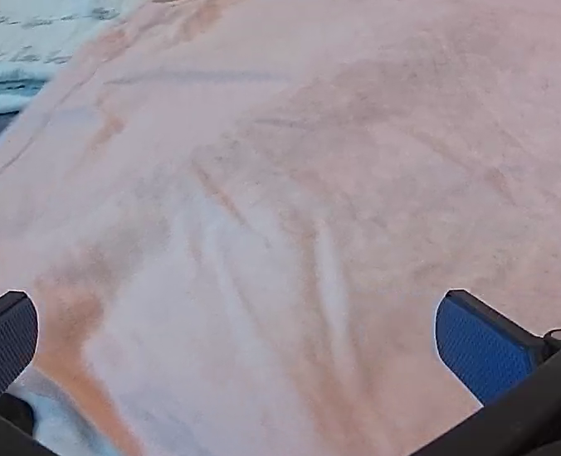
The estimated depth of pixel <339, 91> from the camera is 340 millimeters.
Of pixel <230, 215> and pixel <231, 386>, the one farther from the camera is pixel <230, 215>.
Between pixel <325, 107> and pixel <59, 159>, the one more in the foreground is pixel <325, 107>.
